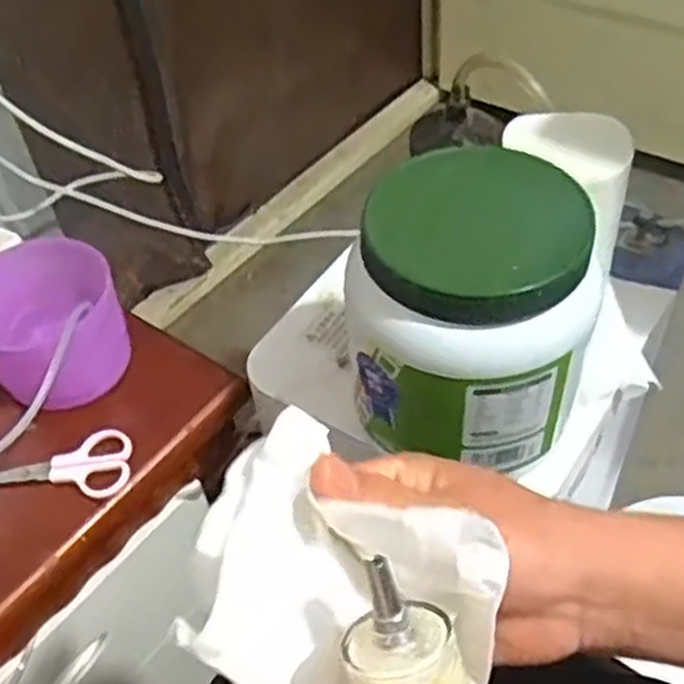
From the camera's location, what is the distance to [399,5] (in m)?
1.35

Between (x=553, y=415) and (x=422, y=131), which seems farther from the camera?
(x=422, y=131)

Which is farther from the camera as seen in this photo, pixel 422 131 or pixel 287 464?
pixel 422 131

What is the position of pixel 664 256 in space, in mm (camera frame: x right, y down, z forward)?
(240, -63, 631)

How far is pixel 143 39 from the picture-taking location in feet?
3.69

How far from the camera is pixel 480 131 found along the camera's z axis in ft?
2.23

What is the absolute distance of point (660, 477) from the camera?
43.28 inches

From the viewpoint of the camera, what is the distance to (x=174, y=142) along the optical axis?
1.23 m

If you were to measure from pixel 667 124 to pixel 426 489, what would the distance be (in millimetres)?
1007

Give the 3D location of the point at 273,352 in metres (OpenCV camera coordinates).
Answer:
(-0.049, 0.009, 0.609)

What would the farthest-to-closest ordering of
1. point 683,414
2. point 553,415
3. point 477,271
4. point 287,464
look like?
point 683,414 > point 553,415 > point 477,271 > point 287,464

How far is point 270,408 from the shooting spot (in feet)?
1.95

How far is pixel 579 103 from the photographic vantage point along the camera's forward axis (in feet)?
4.01

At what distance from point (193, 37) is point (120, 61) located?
0.12 m

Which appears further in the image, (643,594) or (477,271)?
(477,271)

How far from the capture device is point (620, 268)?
2.082 ft

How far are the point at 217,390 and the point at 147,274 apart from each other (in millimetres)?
672

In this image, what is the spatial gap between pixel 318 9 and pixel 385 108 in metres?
0.17

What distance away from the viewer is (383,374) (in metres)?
0.47

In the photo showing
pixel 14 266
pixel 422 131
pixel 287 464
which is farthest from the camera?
pixel 422 131

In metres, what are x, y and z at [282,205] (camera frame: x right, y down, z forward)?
(-0.093, -0.212, 1.343)

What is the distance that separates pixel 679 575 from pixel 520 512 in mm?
67
